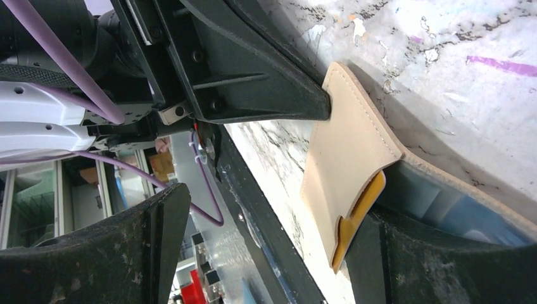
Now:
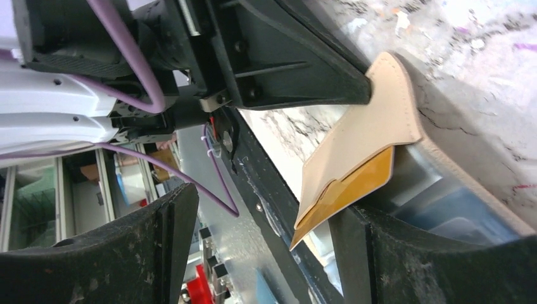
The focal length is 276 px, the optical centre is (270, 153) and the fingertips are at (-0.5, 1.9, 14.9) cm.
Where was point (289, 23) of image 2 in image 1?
[244, 32]
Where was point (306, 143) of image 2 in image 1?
[278, 154]
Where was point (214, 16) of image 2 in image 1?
[166, 24]
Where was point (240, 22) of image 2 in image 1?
[197, 31]
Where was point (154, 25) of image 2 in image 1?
[115, 31]
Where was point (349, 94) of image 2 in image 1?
[308, 109]
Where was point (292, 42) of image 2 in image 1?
[248, 53]
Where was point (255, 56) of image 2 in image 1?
[215, 66]
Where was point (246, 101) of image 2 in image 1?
[207, 114]
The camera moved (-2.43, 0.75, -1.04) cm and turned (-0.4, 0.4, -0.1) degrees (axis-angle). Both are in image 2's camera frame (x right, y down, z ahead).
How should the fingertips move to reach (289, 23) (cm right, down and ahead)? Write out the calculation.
Same point in image 1: (244, 32)
Lens distortion: small
Without the rotation = (244, 32) rotated by (0.4, -0.4, 0.1) degrees = (242, 30)
Parallax in x = 242 - 289 = -47 px
Pixels from centre = 242 - 270 = -28 px
Depth = (focal length · move right - pixels from centre · move ahead) / parallax = (276 · (-2.43) - (-28) · (-1.04)) / (-47) = (-670.68 - 29.12) / (-47) = -699.8 / (-47) = 14.9 cm
Right of the camera = (x - centre x) · depth / focal length = (289 - 270) · 14.9 / 276 = 1.0 cm
Down from the camera = (y - centre y) · depth / focal length = (23 - 153) · 14.9 / 276 = -7.0 cm
Offset = (right, down, depth) - fingertips = (1.0, -7.0, 14.9) - (-0.5, 1.9, 14.9) = (1.5, -8.9, 0.0) cm
Would the fingertips close on that exact spot? no
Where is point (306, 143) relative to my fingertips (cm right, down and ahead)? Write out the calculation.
Same point in image 1: (278, 154)
Lens distortion: small
Without the rotation = (278, 154) rotated by (0.4, -0.4, 0.1) degrees = (276, 152)
Parallax in x = 276 - 306 = -30 px
Pixels from centre = 276 - 270 = 6 px
Depth = (focal length · move right - pixels from centre · move ahead) / parallax = (276 · (-2.43) - 6 · (-1.04)) / (-30) = (-670.68 - (-6.24)) / (-30) = -664.44 / (-30) = 22.1 cm
Right of the camera = (x - centre x) · depth / focal length = (306 - 270) · 22.1 / 276 = 2.9 cm
Down from the camera = (y - centre y) · depth / focal length = (143 - 153) · 22.1 / 276 = -0.8 cm
Offset = (right, down, depth) - fingertips = (2.9, -0.8, 22.1) - (-0.5, 1.9, 14.9) = (3.4, -2.7, 7.2) cm
Would the fingertips close on that exact spot? no
